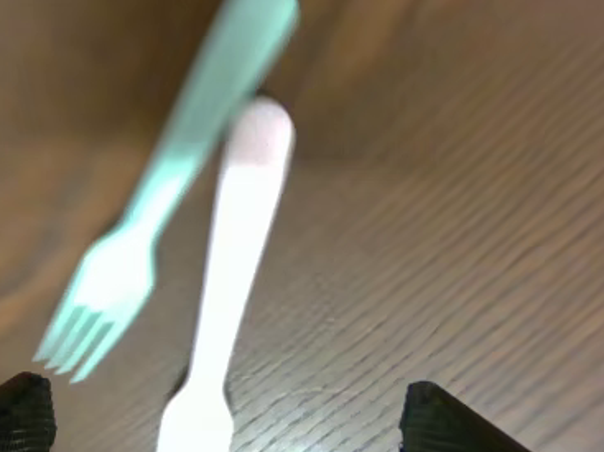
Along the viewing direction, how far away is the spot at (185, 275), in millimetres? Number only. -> 196
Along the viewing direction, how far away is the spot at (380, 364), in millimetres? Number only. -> 199
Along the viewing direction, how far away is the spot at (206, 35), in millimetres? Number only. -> 192
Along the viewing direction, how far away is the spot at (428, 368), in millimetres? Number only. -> 199
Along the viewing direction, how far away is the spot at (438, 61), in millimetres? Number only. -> 194
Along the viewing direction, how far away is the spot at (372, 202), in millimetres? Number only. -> 196
